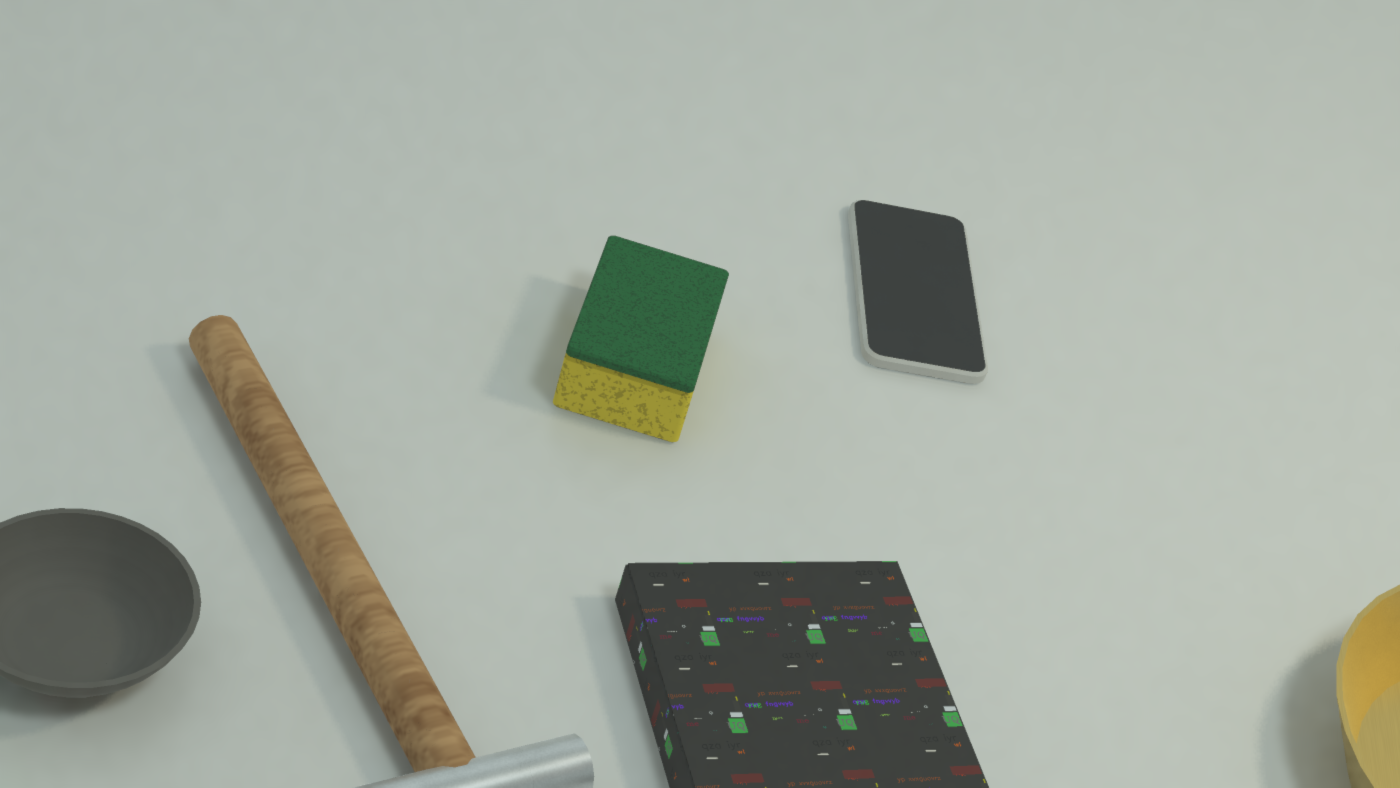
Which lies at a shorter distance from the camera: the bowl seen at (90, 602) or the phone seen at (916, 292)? the bowl
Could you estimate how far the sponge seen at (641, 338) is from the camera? Roughly 1.245 metres.
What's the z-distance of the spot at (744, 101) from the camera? Looks like 1.502 metres.
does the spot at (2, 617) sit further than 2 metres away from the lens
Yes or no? no
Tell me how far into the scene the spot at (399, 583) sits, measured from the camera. The spot at (399, 583) sits about 1.136 metres away.
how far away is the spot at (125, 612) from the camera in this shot The camera is 1.078 metres from the spot at (125, 612).
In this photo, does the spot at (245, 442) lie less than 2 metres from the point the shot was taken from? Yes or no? yes
